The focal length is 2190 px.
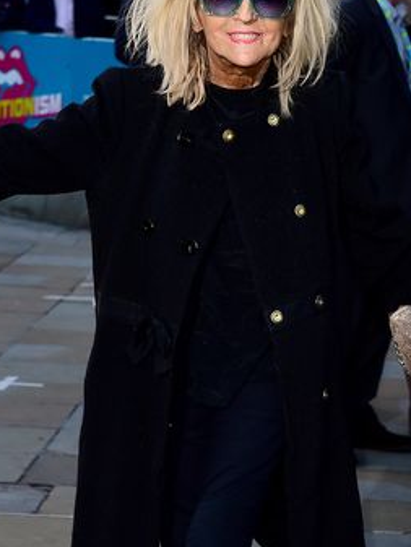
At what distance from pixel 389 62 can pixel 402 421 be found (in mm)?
1733

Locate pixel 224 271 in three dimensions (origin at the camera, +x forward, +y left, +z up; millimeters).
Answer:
(3976, -35, 3)

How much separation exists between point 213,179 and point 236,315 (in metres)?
0.25

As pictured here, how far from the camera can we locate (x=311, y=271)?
13.0 ft

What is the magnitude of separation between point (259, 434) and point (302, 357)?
16 centimetres

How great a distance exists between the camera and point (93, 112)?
402 cm

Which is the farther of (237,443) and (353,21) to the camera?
(353,21)

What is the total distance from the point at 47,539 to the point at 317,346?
2.75 m

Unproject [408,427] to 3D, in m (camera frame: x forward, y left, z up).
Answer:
(8.43, -0.78, -0.59)

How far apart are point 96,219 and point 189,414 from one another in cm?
40

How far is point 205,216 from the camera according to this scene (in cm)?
394

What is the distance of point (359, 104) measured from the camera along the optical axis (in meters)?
7.43

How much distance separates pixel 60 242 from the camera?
1431 centimetres

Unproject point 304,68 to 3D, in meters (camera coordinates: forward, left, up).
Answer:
(4.05, -0.18, 0.38)

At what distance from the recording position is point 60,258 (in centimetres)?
1344

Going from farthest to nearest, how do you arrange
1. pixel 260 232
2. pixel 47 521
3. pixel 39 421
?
pixel 39 421, pixel 47 521, pixel 260 232

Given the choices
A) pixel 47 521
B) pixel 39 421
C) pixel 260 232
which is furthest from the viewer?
pixel 39 421

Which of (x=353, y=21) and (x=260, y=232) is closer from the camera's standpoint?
(x=260, y=232)

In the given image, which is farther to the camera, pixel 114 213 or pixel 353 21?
pixel 353 21

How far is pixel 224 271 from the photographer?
3.98m

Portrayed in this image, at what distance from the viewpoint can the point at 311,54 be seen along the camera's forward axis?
3.97 meters

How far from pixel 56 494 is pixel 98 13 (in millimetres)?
8847

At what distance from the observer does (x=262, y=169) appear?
156 inches
